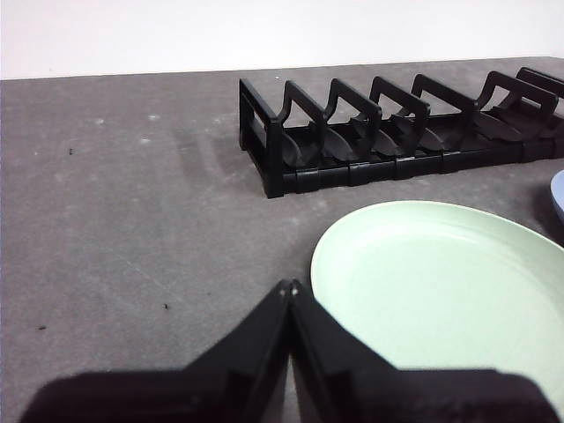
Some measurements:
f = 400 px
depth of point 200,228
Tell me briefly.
Looks like 334 mm.

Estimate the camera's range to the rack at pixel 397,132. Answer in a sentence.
I'd say 485 mm.

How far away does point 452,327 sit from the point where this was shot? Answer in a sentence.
I'd estimate 261 mm.

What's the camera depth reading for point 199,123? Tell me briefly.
About 514 mm from the camera.

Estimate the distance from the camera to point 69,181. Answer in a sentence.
Point 69,181 sits about 380 mm away.

